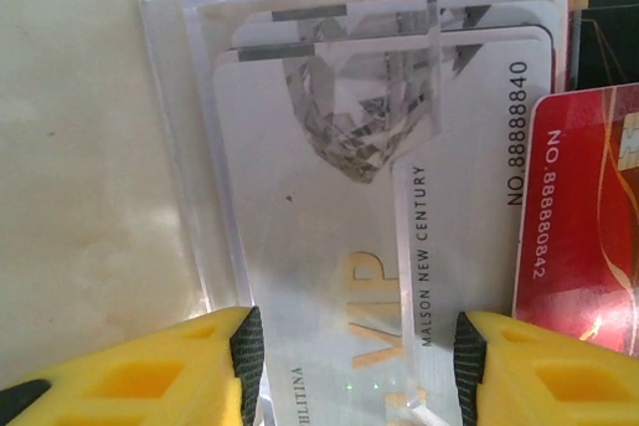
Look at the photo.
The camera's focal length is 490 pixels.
### What's the distance from the claw tips to the pale VIP card @ 458,184? Roughly is fine. Reply in plain English.
Estimated at 3 centimetres.

### To center the red credit card @ 618,153 on the gripper's axis, what sideways and vertical motion is required? Roughly is fine. Reply in plain English.
5 centimetres to the right and 3 centimetres up, then it's aligned.

### If we only count the gripper's forward direction, how far is the red credit card @ 618,153 from the fingertips? Roughly is fine. Reply in plain English.
1 centimetre or so.

